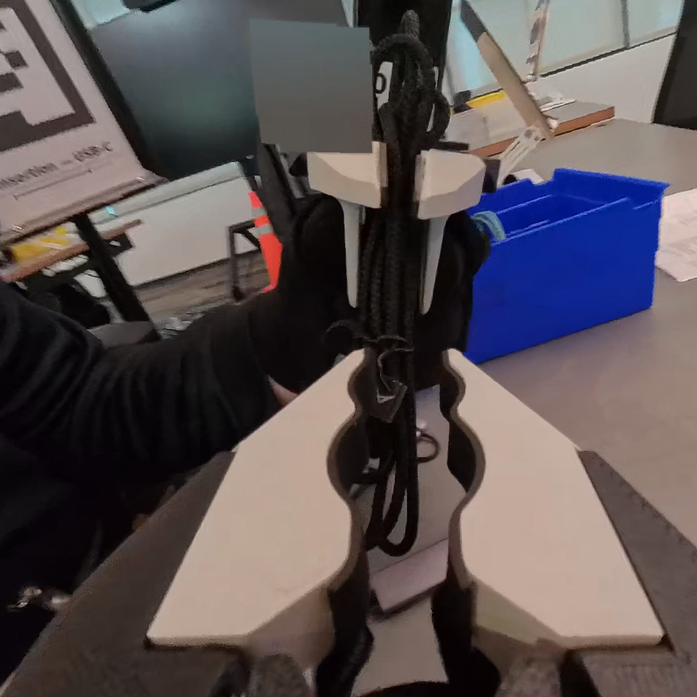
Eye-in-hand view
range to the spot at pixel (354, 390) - 11.4 cm
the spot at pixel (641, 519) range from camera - 7.2 cm
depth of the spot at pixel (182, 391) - 36.3 cm
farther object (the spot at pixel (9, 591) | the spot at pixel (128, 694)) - the spot at pixel (9, 591)
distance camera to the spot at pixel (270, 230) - 376.4 cm
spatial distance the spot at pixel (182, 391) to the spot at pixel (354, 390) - 27.5 cm
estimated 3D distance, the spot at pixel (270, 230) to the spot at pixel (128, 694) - 383.2 cm
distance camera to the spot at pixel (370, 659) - 21.4 cm
